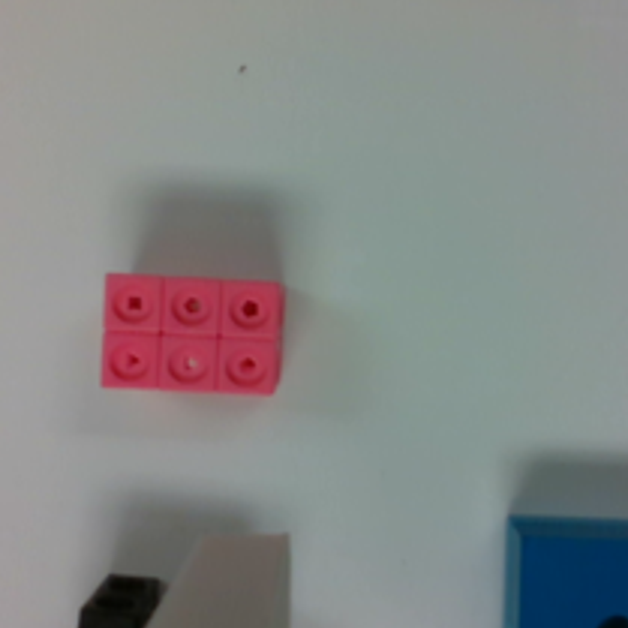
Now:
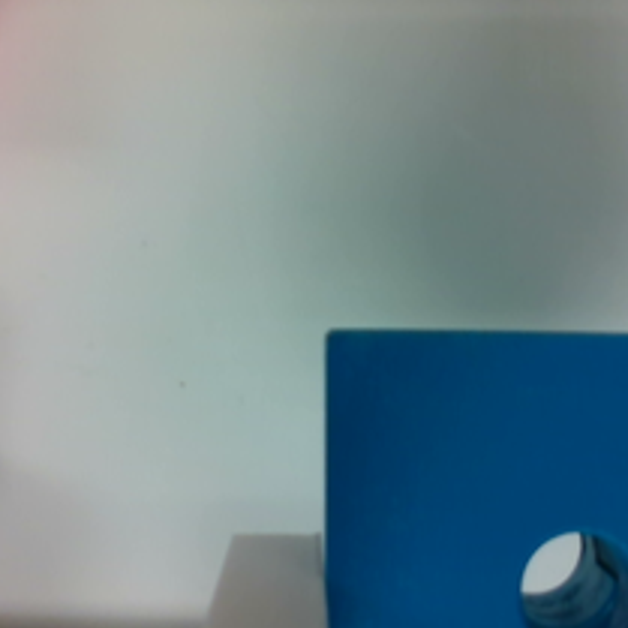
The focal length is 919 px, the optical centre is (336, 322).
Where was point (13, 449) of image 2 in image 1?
[298, 598]
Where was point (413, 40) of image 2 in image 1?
[547, 354]
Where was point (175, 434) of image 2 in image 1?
[396, 591]
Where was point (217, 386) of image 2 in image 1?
[422, 562]
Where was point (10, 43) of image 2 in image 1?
[303, 355]
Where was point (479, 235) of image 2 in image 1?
[587, 473]
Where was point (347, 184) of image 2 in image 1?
[504, 440]
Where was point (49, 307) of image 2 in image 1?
[322, 513]
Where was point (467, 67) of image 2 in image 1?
[580, 370]
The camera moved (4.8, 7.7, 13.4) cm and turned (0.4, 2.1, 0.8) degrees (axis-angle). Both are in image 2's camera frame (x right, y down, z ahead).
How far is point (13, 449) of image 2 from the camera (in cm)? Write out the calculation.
Match in image 1: (298, 598)
Lens distortion: small
Without the rotation = (298, 598) rotated by (-0.4, -2.1, -0.8) degrees = (268, 606)
Shift in x = 268 − 13 = 255 px
Pixels from centre = 268 − 336 = -68 px
Depth = (focal length × move right − pixels from centre × move ahead) / shift = (919 × 4.8 − (-68) × 13.4) / 255 = (4411.2 − (-911.2)) / 255 = 5322.4 / 255 = 20.9 cm
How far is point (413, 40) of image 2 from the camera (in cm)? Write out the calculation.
Match in image 1: (547, 354)
Lens distortion: small
Without the rotation = (547, 354) rotated by (-0.4, -2.1, -0.8) degrees = (512, 357)
Shift in y = 357 − 40 = 317 px
Pixels from centre = 357 − 322 = 35 px
Depth = (focal length × move down − pixels from centre × move ahead) / shift = (919 × 7.7 − 35 × 13.4) / 317 = (7076.3 − 469) / 317 = 6607.3 / 317 = 20.8 cm
